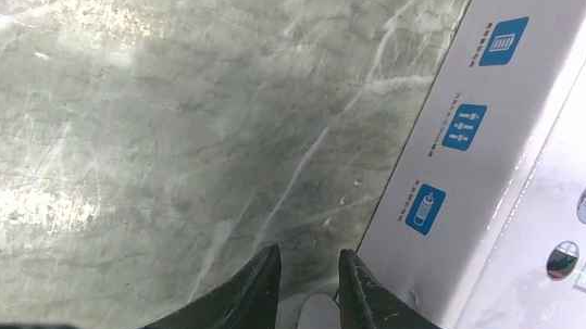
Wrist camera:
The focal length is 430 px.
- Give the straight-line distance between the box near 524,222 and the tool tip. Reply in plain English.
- The separation between the fingertips and the box near 524,222 measures 0.070 m.
